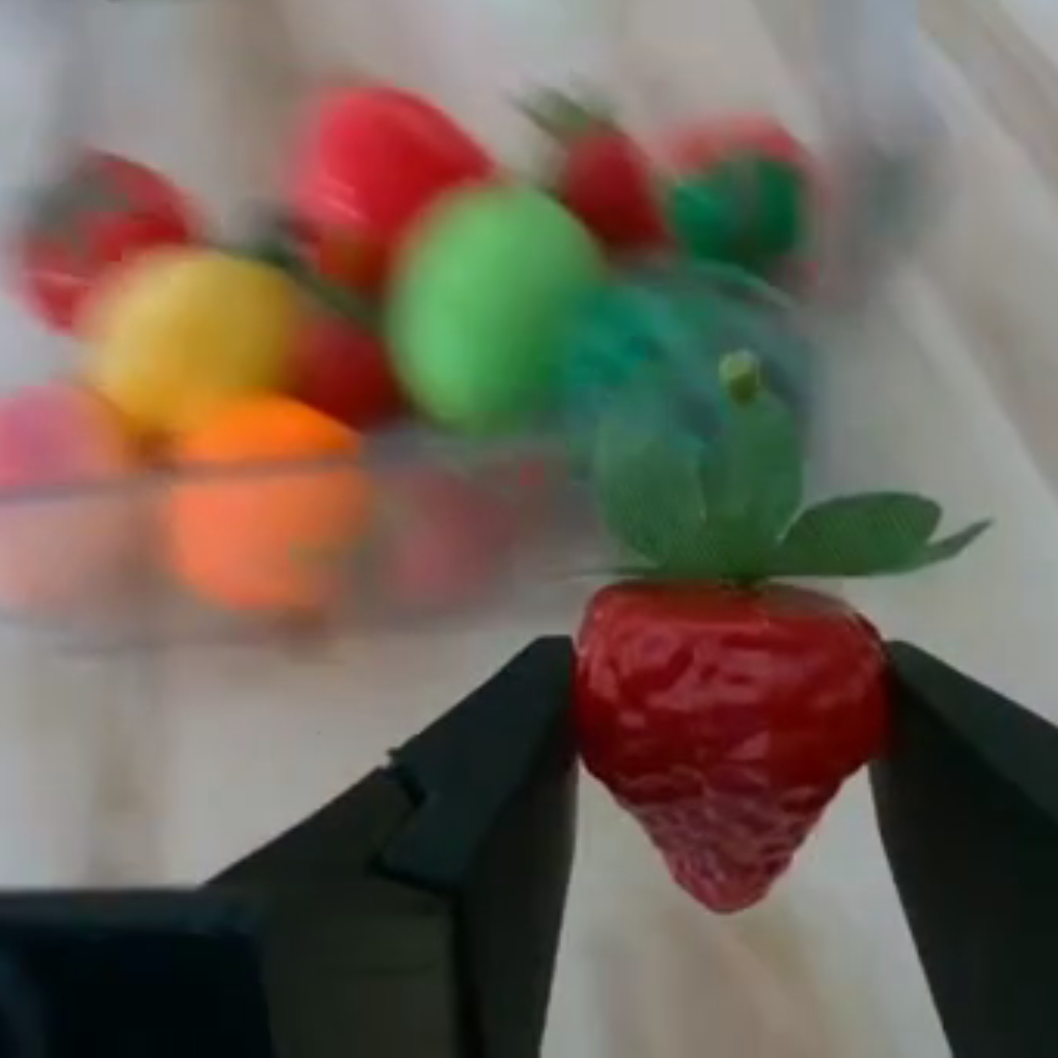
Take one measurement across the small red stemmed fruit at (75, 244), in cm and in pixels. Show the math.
True size ≈ 4.8 cm
Edges: (26, 284), (163, 176)
Apparent size = sqrt((163 - 26)^2 + (284 - 176)^2) = 174 px
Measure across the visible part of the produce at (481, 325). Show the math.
True size ≈ 6.2 cm
Edges: (446, 424), (532, 187)
Apparent size = sqrt((532 - 446)^2 + (424 - 187)^2) = 252 px
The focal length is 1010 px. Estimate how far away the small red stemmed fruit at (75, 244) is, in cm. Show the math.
Depth = focal length * true size / apparent size = 1010 * 4.8 / 174 = 27.9 cm
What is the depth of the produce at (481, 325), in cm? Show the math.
Depth = focal length * true size / apparent size = 1010 * 6.2 / 252 = 24.8 cm
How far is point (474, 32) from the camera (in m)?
0.37
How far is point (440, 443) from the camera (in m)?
0.25
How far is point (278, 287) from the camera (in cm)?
26.9
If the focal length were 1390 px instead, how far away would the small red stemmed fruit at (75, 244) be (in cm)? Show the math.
Depth = focal length * true size / apparent size = 1390 * 4.8 / 174 = 38.3 cm
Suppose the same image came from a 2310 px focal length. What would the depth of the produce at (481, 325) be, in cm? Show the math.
Depth = focal length * true size / apparent size = 2310 * 6.2 / 252 = 56.8 cm
